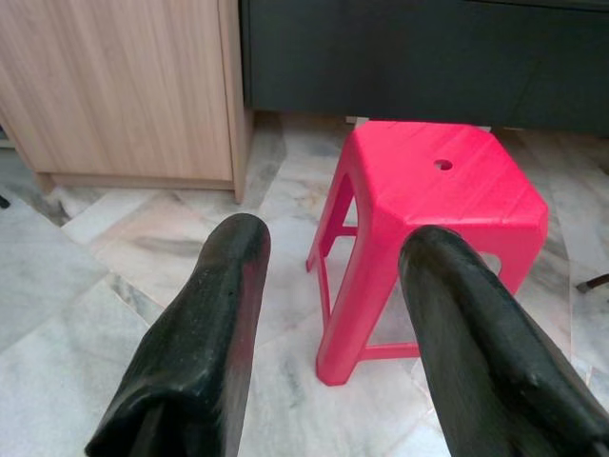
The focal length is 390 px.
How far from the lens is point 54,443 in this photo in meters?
0.664

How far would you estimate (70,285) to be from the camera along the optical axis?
88.7cm

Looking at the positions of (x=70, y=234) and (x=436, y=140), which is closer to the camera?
(x=436, y=140)

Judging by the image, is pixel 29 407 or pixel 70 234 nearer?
pixel 29 407

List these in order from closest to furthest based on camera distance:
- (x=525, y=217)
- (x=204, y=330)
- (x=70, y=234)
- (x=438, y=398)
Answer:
(x=204, y=330), (x=438, y=398), (x=525, y=217), (x=70, y=234)

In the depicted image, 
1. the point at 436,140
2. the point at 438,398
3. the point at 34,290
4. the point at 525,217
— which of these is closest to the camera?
the point at 438,398

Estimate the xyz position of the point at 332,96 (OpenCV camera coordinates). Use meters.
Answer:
(0.073, -0.351, 1.041)

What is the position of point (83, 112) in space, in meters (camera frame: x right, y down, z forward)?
(-0.517, -0.266, 0.899)

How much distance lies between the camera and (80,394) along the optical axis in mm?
722

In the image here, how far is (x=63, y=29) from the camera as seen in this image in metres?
0.767

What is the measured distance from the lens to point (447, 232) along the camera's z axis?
0.311ft

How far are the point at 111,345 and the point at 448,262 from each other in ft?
2.827

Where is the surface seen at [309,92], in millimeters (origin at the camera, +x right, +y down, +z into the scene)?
(12, -359, 1034)

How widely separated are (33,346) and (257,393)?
1.526ft

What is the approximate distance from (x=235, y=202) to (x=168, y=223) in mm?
191

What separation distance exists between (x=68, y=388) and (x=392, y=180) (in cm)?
70.4

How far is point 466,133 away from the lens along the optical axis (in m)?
0.648

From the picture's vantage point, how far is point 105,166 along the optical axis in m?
1.011

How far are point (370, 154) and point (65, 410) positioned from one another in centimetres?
70.3

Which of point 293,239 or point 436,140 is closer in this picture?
point 436,140

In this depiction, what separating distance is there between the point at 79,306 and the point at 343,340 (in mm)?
594

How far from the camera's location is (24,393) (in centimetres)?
71.7

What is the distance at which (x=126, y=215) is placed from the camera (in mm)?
1049
